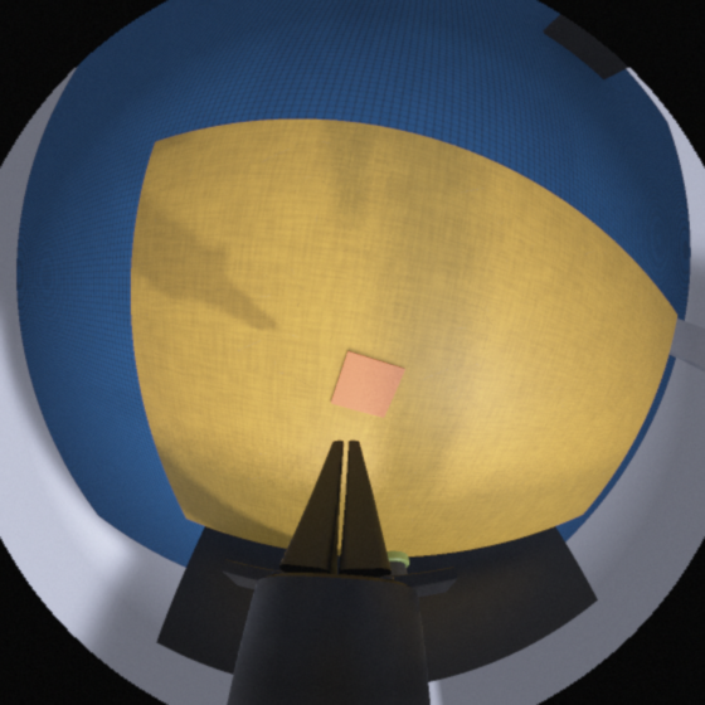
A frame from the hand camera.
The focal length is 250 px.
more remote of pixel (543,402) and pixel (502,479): pixel (502,479)
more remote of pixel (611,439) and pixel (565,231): pixel (611,439)
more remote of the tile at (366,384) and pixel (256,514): pixel (256,514)
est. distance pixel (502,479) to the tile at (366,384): 28.6 cm
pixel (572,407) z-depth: 26.8 cm
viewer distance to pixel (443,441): 27.5 cm
